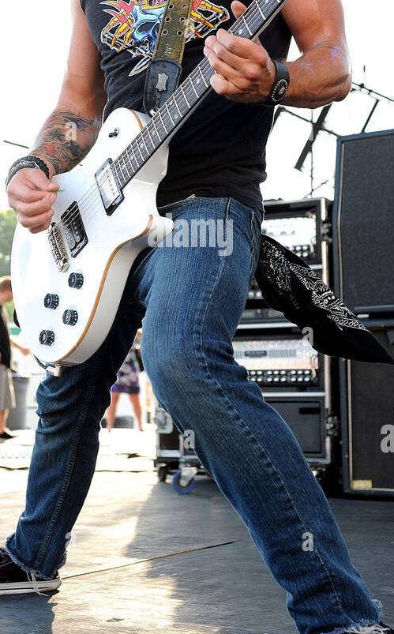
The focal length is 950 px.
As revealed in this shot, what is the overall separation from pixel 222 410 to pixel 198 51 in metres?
0.75

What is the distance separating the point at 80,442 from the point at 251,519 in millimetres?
672

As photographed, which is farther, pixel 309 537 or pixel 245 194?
pixel 245 194

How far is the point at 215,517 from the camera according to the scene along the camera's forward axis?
12.0ft

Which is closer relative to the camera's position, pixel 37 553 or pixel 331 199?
pixel 37 553

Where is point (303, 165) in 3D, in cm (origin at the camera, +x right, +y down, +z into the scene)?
(103, -146, 910)

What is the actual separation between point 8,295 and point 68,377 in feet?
25.0

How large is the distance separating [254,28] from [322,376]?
3.13 m

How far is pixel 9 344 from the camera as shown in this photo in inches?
356

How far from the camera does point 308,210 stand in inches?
185

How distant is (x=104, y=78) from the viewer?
217 cm

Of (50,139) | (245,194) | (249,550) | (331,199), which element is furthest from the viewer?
(331,199)

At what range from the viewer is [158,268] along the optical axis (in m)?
1.68

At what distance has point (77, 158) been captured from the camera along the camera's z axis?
2.10 m

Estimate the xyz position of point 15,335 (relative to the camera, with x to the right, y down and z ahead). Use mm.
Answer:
(-4321, 427, 22642)

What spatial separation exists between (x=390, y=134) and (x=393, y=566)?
2.18m

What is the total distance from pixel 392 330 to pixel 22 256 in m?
2.39

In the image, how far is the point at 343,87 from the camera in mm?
1612

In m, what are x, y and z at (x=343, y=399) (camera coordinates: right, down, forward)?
(0.66, 0.37, 4.29)

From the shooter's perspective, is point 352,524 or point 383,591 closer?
point 383,591

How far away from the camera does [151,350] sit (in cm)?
155

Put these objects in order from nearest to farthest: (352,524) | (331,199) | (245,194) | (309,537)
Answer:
(309,537) < (245,194) < (352,524) < (331,199)

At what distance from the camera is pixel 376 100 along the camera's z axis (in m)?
9.68
